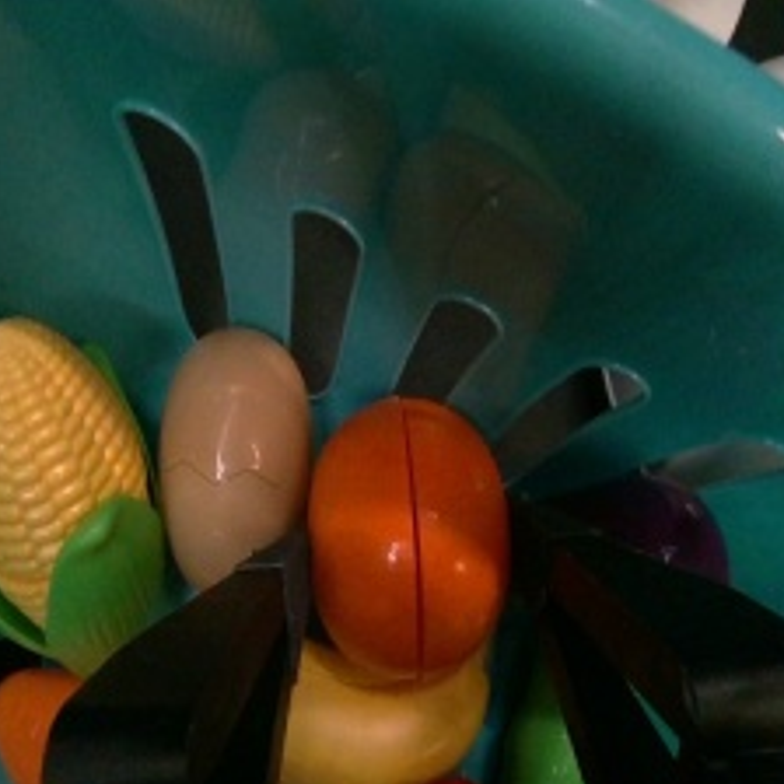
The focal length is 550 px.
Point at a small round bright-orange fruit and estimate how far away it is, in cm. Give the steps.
Position in the image: (407, 502)
Edge pixels: (313, 537), (505, 537)
Size in pixels = 505 - 313 = 192 px
Real size ≈ 4.7 cm
Depth = focal length × real size / size in pixels = 550 × 4.7 / 192 = 13.5 cm
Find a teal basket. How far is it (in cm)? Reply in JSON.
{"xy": [593, 232], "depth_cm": 8.2}
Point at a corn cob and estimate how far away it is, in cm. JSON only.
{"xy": [40, 435], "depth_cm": 10.9}
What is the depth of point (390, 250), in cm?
10.4
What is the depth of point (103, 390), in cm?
12.1
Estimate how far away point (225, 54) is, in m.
0.076
